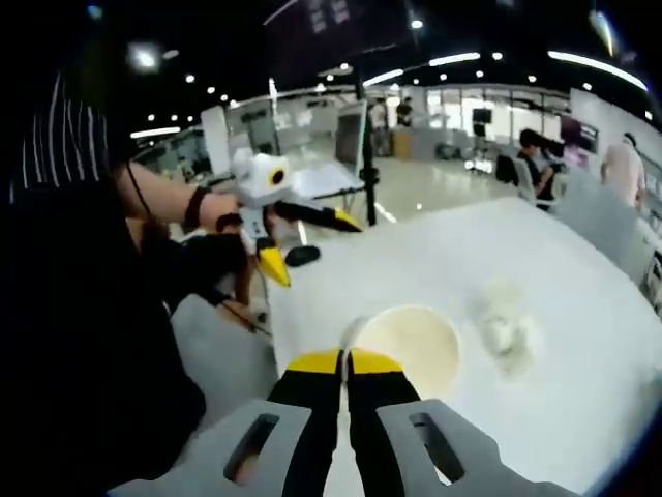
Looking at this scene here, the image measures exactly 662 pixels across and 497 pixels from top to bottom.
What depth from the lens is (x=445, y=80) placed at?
4025mm

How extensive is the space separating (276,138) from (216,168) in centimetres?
192.2

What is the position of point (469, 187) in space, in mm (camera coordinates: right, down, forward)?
(2277, -1150, 3357)

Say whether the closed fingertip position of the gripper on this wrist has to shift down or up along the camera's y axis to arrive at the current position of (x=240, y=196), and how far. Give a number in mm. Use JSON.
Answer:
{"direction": "up", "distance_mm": 134}

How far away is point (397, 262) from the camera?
1.769 ft

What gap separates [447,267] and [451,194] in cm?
319.8

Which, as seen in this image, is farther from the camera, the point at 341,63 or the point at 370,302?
the point at 341,63

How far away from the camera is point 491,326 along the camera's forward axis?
30.1 cm

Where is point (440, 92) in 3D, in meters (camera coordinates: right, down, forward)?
(2.607, -4.242, 4.279)

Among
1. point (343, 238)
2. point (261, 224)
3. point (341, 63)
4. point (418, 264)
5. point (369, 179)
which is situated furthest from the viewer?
point (341, 63)

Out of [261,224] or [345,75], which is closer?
[261,224]

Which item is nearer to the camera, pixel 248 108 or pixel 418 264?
pixel 418 264

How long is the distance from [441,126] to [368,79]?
7.726 ft

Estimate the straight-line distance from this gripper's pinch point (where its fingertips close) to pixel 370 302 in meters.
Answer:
0.319

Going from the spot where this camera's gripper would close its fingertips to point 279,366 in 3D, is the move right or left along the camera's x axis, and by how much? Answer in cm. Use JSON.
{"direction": "left", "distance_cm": 11.9}

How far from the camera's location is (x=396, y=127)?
492.5cm

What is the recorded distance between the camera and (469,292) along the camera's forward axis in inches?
16.65

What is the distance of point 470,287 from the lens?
0.434 m

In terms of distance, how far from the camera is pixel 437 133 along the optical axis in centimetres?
452.9

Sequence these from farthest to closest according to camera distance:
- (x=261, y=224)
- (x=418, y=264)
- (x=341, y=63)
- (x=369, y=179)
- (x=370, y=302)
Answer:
(x=341, y=63) > (x=369, y=179) > (x=418, y=264) > (x=370, y=302) > (x=261, y=224)

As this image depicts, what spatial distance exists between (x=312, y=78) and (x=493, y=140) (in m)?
4.974

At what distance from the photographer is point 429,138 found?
4506mm

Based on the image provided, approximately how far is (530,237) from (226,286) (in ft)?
4.115

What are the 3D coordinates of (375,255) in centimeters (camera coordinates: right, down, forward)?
(8.9, 0.8, 57.4)

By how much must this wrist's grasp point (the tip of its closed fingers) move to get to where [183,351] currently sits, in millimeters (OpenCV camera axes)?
(-222, 77, 85)

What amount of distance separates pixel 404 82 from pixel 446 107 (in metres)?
1.301

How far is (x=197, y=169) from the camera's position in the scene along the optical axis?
482.2 centimetres
